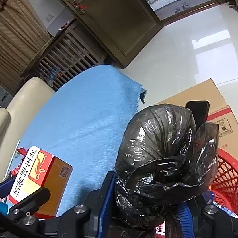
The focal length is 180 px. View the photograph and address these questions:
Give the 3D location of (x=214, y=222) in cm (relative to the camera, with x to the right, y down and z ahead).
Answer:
(4.2, 4.6, 6.0)

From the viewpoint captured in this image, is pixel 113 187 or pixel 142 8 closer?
pixel 113 187

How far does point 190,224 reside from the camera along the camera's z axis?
6.6cm

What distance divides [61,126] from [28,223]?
511 millimetres

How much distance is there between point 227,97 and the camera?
2.956ft

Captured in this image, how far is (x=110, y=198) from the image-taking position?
0.303ft

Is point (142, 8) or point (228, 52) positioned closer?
point (228, 52)

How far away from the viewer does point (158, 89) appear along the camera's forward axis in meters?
1.400

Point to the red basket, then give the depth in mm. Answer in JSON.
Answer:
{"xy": [234, 185], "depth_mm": 214}

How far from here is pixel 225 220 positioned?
0.059 metres

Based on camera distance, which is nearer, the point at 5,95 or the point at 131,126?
the point at 131,126

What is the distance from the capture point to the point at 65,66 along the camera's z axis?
7.946 ft

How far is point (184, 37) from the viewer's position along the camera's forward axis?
5.534 ft

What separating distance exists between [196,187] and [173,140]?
0.092 feet

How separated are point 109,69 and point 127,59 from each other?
5.360 ft

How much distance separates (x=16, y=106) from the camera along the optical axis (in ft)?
3.332

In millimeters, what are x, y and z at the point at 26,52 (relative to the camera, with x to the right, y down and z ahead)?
(-1900, -1347, 2999)

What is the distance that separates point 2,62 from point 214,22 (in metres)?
4.109

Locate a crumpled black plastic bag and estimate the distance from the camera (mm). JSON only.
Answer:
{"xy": [162, 157], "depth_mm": 88}
